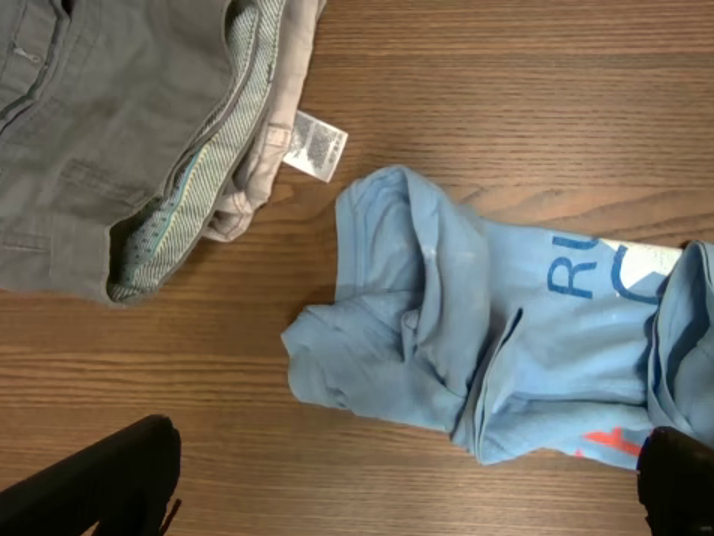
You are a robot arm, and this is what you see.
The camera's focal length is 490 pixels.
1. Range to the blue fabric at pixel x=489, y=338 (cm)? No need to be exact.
Around 29 cm.
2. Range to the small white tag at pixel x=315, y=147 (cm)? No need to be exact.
Around 33 cm.
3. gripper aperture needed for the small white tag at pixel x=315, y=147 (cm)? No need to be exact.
Something like 4 cm.
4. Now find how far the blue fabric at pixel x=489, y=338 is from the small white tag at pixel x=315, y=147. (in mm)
Looks like 174 mm.
